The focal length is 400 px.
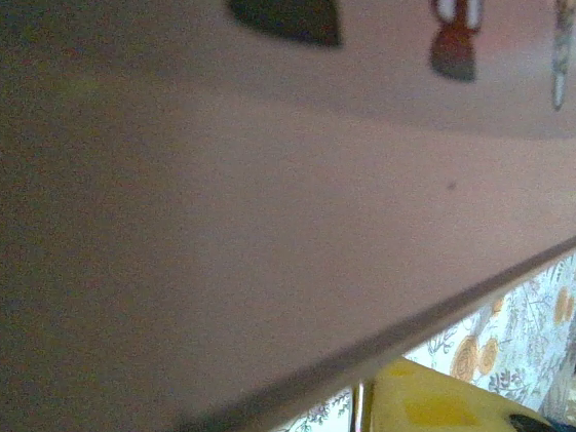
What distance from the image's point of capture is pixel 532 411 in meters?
0.063

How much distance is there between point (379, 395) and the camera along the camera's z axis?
6.9 cm

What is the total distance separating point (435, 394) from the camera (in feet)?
0.228

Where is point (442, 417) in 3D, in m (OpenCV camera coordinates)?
(0.027, 0.036, 0.069)

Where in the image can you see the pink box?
(277, 235)

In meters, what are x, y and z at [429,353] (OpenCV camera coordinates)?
(0.076, 0.074, 0.211)

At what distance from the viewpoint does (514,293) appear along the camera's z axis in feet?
0.956

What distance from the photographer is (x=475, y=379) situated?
0.856 feet

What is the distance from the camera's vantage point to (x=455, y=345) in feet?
0.761

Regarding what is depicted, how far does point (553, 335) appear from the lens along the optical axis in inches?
15.15

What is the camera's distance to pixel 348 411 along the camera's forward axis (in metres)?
0.168
